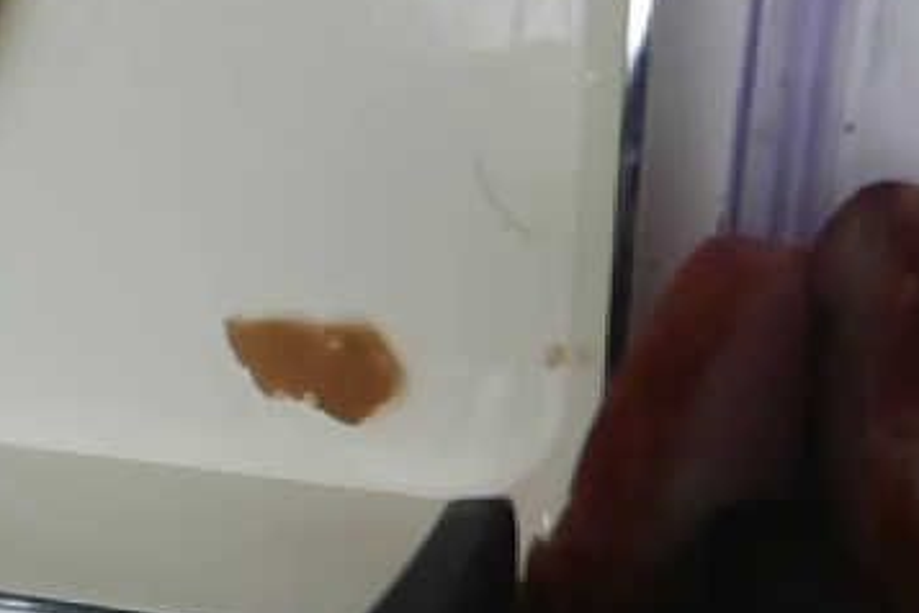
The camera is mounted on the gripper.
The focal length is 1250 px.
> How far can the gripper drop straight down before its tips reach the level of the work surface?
0.060 meters
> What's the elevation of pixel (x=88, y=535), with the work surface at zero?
0.015 meters
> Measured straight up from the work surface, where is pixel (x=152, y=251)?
0.000 meters
